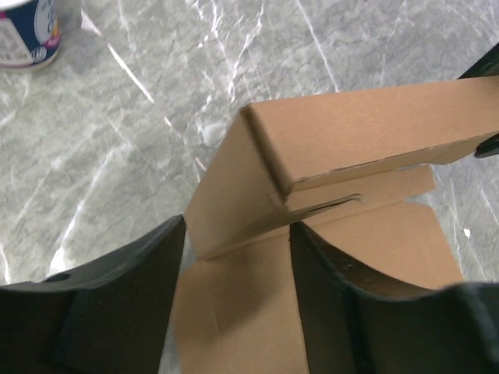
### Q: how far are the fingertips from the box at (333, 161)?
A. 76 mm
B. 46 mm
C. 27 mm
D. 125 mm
A

